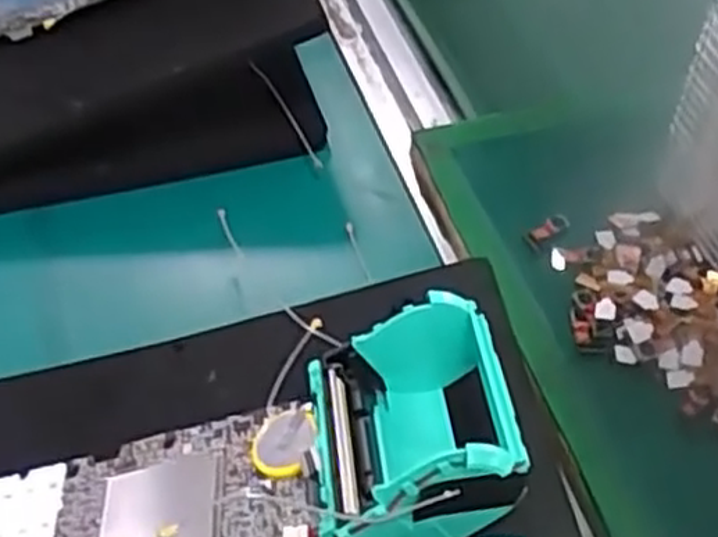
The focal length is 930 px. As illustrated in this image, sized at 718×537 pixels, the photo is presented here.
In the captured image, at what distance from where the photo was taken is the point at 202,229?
0.470 meters

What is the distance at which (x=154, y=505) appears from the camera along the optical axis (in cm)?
30.7

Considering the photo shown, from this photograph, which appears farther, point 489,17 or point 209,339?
point 489,17

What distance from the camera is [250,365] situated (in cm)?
35.3

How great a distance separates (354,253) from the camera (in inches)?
18.14

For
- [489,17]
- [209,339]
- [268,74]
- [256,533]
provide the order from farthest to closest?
[489,17], [268,74], [209,339], [256,533]

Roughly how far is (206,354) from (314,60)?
25.7cm

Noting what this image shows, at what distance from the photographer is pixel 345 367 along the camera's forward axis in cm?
30.6

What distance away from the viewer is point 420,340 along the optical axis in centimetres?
30.0

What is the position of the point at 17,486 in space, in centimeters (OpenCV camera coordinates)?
(-11.8, 7.6, 33.9)

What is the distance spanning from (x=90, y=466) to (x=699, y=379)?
23.3 cm

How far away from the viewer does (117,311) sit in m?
0.475

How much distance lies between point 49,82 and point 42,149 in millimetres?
32

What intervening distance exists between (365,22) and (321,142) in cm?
11.9

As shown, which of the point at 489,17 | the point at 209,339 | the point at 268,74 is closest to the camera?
the point at 209,339

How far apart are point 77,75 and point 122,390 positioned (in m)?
0.174

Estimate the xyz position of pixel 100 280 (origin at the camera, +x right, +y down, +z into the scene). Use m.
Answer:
(-0.124, 0.006, 0.469)

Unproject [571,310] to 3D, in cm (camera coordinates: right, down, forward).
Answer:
(9.1, 1.8, 39.0)

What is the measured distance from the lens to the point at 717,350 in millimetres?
368

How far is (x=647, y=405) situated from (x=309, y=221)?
0.190 m

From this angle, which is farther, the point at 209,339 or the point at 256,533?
the point at 209,339

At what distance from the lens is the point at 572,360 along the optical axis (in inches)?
15.09
